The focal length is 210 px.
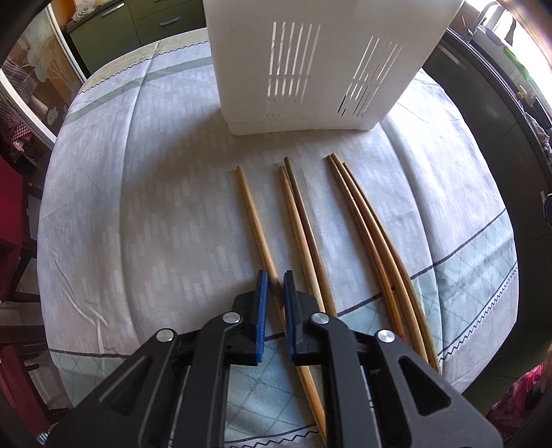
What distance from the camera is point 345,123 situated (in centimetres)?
15.4

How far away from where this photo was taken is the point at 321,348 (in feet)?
0.212

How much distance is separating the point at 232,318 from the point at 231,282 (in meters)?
0.053

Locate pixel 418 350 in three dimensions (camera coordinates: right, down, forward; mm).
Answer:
(112, 98, 115)

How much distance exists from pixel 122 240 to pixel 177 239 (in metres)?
0.048

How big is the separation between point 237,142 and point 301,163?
0.051 metres

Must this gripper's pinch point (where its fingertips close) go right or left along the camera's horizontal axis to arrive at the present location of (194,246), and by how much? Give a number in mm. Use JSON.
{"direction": "left", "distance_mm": 52}

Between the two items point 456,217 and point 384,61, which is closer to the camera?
point 384,61

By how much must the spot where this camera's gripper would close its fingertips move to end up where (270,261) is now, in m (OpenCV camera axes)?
(-0.002, -0.013, 0.001)

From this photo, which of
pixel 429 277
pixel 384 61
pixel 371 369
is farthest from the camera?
pixel 429 277

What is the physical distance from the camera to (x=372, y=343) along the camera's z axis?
0.061 meters

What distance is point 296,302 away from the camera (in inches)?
3.48

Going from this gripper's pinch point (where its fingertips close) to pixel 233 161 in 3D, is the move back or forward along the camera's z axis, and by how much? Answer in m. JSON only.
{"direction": "forward", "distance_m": 0.019}

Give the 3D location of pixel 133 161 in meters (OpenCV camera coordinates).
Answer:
(-0.119, -0.055, 0.145)

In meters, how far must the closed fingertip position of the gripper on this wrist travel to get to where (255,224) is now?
0.038

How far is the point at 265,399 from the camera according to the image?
0.108 m

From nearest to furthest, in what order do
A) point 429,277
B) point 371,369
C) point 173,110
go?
point 371,369, point 429,277, point 173,110

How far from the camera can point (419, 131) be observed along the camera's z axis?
0.177 m

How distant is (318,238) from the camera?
139 mm

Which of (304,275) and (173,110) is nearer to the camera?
(304,275)

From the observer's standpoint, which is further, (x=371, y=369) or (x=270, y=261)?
(x=270, y=261)

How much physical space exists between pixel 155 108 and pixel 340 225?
0.200 metres

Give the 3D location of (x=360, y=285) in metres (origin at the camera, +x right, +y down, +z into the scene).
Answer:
(0.059, 0.041, 0.132)

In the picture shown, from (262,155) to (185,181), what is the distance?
2.37 inches

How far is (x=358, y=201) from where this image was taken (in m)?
0.145

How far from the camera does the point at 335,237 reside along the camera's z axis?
14.0cm

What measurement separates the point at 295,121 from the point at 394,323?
6.60 inches
